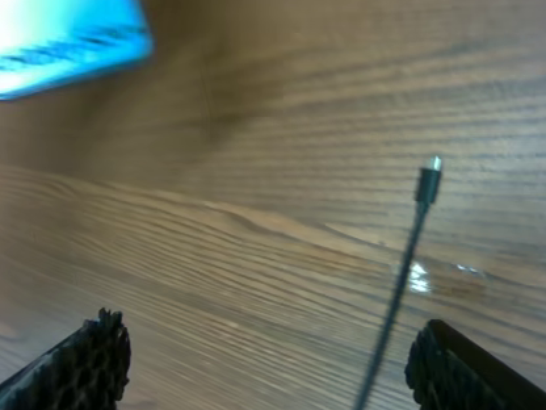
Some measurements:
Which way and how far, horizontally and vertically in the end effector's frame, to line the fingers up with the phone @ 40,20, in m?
The gripper should go 0.101 m left and 0.060 m up.
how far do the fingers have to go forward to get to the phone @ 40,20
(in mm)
The phone @ 40,20 is 116 mm ahead.
